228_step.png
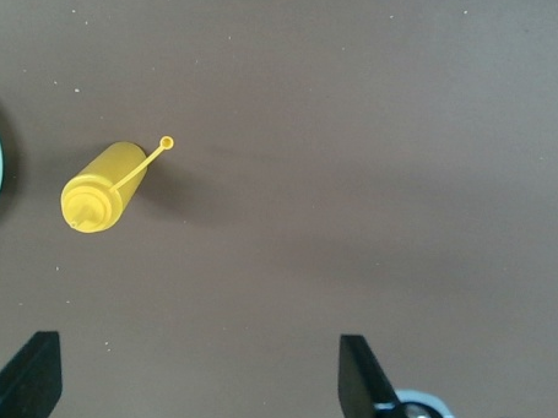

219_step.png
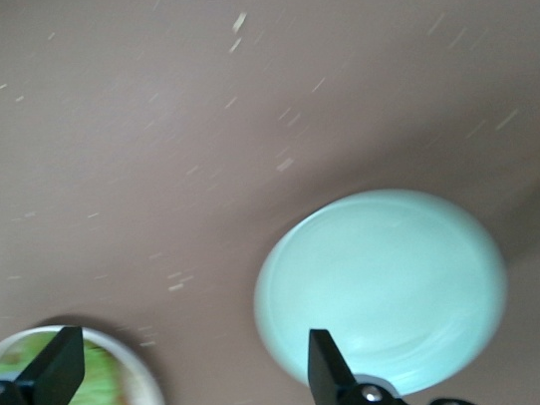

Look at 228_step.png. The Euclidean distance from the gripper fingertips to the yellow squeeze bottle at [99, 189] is 0.221 meters.
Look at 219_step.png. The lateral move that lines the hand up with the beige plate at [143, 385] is 0.074 meters to the left.
